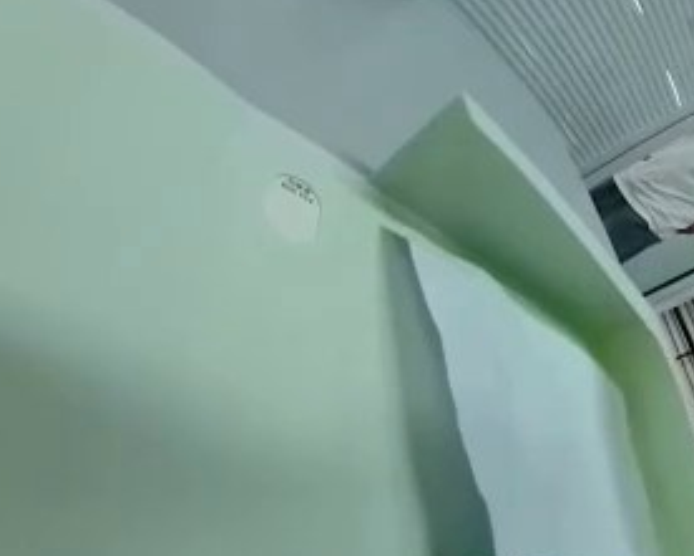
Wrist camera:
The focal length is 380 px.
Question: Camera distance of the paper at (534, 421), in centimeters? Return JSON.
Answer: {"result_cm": 13.6}

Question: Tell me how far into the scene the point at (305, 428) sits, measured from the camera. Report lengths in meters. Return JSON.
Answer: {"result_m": 0.095}

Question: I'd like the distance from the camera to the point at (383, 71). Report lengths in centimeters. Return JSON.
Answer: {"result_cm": 27.4}

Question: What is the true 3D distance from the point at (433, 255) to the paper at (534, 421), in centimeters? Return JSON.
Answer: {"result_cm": 8.3}

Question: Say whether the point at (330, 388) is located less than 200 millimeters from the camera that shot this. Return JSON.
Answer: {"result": true}

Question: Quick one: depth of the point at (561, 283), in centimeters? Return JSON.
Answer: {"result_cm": 17.5}

